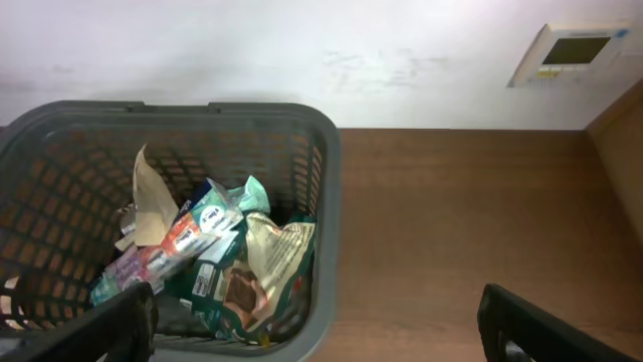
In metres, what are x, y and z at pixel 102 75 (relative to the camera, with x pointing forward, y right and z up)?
(0.646, -0.431, 0.208)

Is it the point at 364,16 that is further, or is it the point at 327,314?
the point at 364,16

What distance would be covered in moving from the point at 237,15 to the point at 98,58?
0.977ft

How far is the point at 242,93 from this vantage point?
0.67 m

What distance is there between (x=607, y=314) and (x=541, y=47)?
1.499 ft

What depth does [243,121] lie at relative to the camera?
1.396 feet

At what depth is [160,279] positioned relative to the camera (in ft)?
1.64

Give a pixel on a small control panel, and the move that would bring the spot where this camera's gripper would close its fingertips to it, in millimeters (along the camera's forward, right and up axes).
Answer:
[573, 50], offset (445, 426, 251)

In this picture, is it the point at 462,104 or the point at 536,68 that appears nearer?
the point at 536,68

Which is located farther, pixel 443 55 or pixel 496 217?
pixel 496 217

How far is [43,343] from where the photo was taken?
0.200 feet

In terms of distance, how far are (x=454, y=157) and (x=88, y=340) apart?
728 millimetres

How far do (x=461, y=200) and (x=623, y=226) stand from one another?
0.30 metres

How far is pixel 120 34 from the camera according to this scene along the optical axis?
0.56m

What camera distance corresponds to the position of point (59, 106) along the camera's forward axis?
441mm

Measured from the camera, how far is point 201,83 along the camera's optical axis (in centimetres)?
65.6

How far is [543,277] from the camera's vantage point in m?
0.57

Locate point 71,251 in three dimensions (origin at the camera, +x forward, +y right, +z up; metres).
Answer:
(0.490, -0.374, -0.109)
